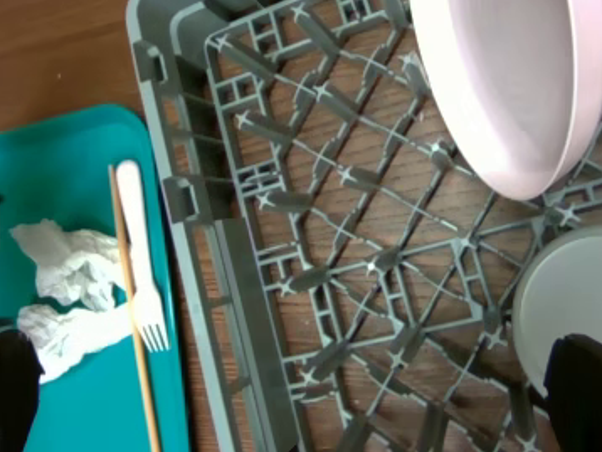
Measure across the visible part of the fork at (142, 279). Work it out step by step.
True span ≈ 15.5 cm
Opposite edges: (123, 162), (154, 350)
Apparent span = √((154 - 123)² + (350 - 162)²) = 191 px
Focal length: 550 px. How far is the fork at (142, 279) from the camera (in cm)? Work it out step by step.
Depth = focal length · true span / apparent span = 550 · 15.5 / 191 = 44.6 cm
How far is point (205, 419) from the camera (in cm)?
42.3
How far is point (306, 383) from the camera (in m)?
0.385
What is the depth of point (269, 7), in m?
0.418
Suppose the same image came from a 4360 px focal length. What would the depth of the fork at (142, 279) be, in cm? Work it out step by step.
Depth = focal length · true span / apparent span = 4360 · 15.5 / 191 = 353.8 cm
